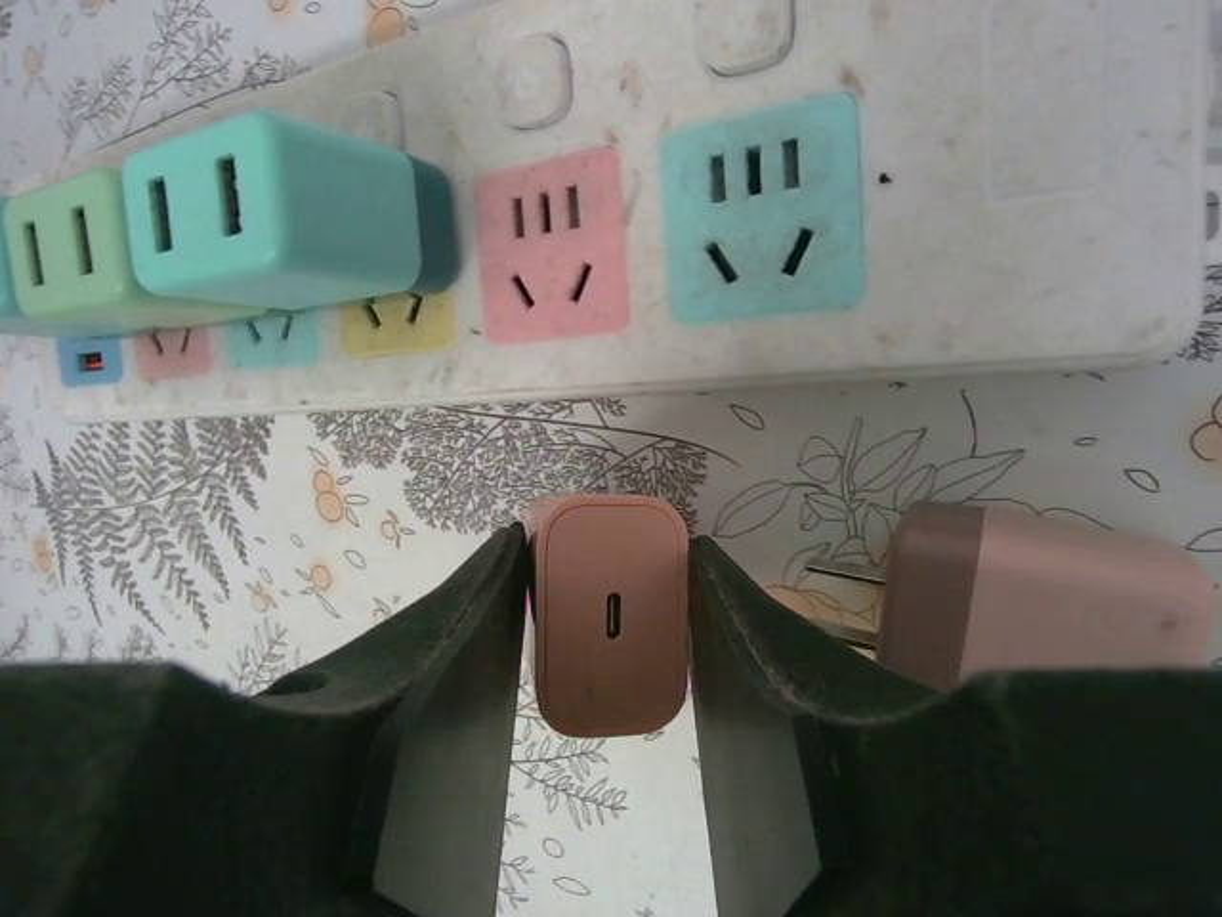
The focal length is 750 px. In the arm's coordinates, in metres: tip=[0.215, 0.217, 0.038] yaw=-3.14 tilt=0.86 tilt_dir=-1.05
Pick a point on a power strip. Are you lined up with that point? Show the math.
Power strip: pixel (955, 249)
Spot straight below the gripper: (605, 552)
Offset right in the image ≈ 0.060 m
Offset up in the image ≈ 0.056 m
Image right, in the arm's axes = (cos(yaw), sin(yaw)) = (cos(-3.14), sin(-3.14)) = (-1.000, -0.002)
Image up, in the arm's axes = (-sin(yaw), cos(yaw)) = (0.002, -1.000)
Move = offset right × image right + offset up × image up = 0.060 × (-1.000, -0.002) + 0.056 × (0.002, -1.000) = (-0.060, -0.056) m
Goal = tip + move = (0.215, 0.217) + (-0.060, -0.056) = (0.155, 0.161) m
Length of the move = √((-0.060)² + (-0.056)²) = 0.082 m
Lined up (within 0.02 m)? 0.082 ≥ 0.02, so no
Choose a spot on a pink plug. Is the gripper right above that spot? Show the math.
Pink plug: pixel (608, 631)
Spot straight below the gripper: (605, 552)
Offset right in the image ≈ 0.009 m
Offset up in the image ≈ -0.010 m
Image right, in the arm's axes = (cos(yaw), sin(yaw)) = (cos(-3.14), sin(-3.14)) = (-1.000, -0.002)
Image up, in the arm's axes = (-sin(yaw), cos(yaw)) = (0.002, -1.000)
Move = offset right × image right + offset up × image up = 0.009 × (-1.000, -0.002) + (-0.010) × (0.002, -1.000) = (-0.009, 0.010) m
Goal = tip + move = (0.215, 0.217) + (-0.009, 0.010) = (0.206, 0.227) m
Length of the move = √((-0.009)² + 0.010²) = 0.013 m
Lined up (within 0.02 m)? 0.013 < 0.02, so yes
